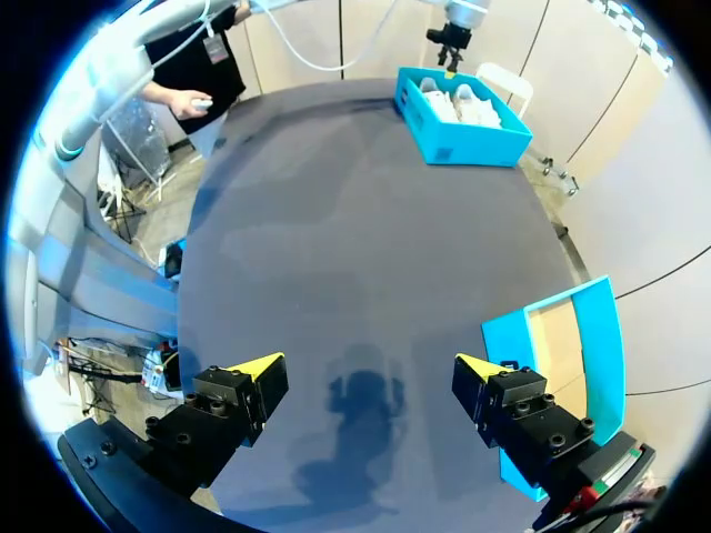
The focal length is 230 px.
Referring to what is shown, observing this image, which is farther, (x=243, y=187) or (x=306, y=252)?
(x=243, y=187)

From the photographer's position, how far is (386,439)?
338mm

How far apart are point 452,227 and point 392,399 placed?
0.370 m

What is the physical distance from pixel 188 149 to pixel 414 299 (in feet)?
9.059

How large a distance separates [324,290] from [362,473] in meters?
0.362

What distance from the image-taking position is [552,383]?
364 mm

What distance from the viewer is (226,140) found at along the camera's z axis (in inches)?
23.12

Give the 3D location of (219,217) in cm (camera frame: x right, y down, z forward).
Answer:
(-37.5, -13.8, 47.9)

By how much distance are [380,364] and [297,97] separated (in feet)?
3.050

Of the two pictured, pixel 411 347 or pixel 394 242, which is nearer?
pixel 411 347

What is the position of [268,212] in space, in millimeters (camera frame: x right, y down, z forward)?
(-234, -137, 484)

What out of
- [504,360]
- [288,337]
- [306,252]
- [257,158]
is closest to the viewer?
[504,360]

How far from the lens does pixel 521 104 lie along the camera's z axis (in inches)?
51.05

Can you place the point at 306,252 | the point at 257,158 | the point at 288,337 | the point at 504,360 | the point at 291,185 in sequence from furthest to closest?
the point at 257,158 > the point at 291,185 > the point at 306,252 > the point at 288,337 > the point at 504,360

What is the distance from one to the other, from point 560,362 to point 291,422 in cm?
58.5

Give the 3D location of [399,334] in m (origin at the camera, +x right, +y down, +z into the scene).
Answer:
(0.050, 0.110, 0.405)

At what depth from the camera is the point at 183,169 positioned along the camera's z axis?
1560mm

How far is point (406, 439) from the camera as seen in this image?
0.338 metres

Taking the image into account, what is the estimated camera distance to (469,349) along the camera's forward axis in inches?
15.66

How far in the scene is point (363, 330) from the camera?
0.406 meters

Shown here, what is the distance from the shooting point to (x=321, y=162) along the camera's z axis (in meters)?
0.539

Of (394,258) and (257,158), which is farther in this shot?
(257,158)

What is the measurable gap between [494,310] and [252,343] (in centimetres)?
47.9
